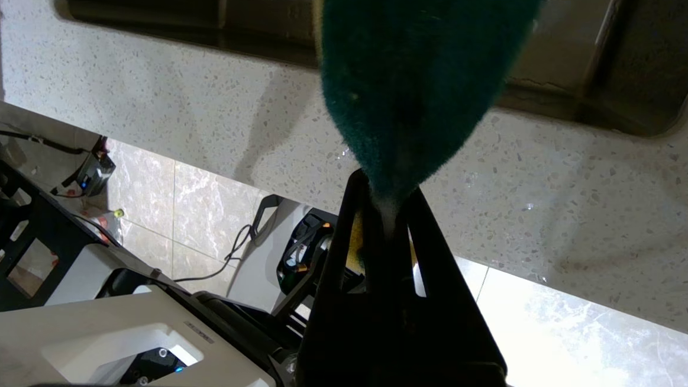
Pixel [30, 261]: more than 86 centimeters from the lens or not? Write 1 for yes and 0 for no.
0

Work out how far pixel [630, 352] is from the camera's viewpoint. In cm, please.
Roughly 101.0 centimeters.

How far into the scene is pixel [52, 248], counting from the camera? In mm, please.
Roughly 460 millimeters.

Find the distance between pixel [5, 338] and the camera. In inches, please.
Roughly 9.6 inches.

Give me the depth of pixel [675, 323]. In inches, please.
Roughly 8.5 inches.

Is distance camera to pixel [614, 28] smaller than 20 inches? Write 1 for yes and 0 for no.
1

